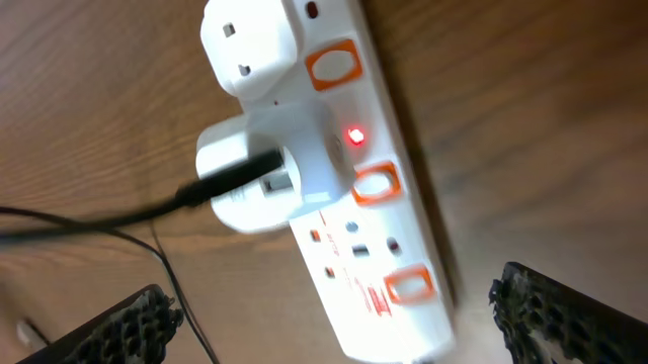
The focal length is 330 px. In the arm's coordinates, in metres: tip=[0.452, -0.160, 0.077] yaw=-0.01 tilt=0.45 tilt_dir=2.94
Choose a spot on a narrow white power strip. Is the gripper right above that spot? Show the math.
Narrow white power strip: at (291, 55)
Where the gripper would land: (383, 212)
Gap right in the picture ≈ -0.043 m
Gap up in the picture ≈ 0.068 m
Picture right, in the arm's axes = (cos(yaw), sin(yaw)) = (cos(-0.01), sin(-0.01)) = (1.000, -0.010)
Picture up, in the arm's axes = (-sin(yaw), cos(yaw)) = (0.010, 1.000)
Move = gap right * picture right + gap up * picture up = -0.043 * (1.000, -0.010) + 0.068 * (0.010, 1.000) = (-0.042, 0.068) m
New position = tip + move = (0.452, -0.160) + (-0.042, 0.068) = (0.410, -0.092) m
Distance to move = sqrt((-0.042)^2 + 0.068^2) = 0.080 m
Lined up (within 0.02 m)? 0.080 >= 0.02, so no
